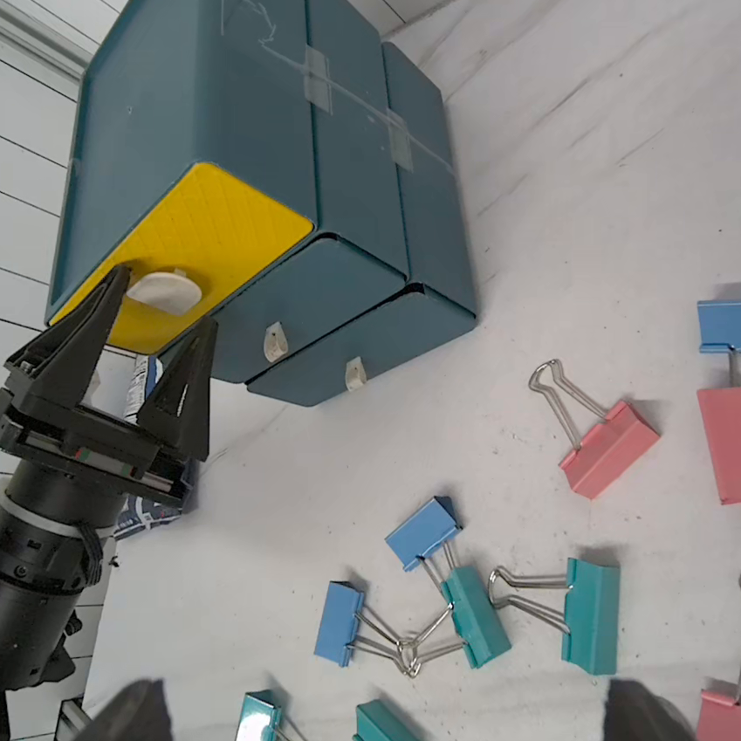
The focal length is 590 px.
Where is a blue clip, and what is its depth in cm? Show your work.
Pixel: (426, 532)
Edge pixels: (397, 556), (450, 510)
Apparent size = √((450 − 397)² + (556 − 510)²) = 70 px
Real size ≈ 4.9 cm
Depth = focal length × real size ÷ apparent size = 590 × 4.9 ÷ 70 = 41.3 cm
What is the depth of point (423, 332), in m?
0.41
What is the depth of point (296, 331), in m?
0.39
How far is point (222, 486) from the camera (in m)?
0.60
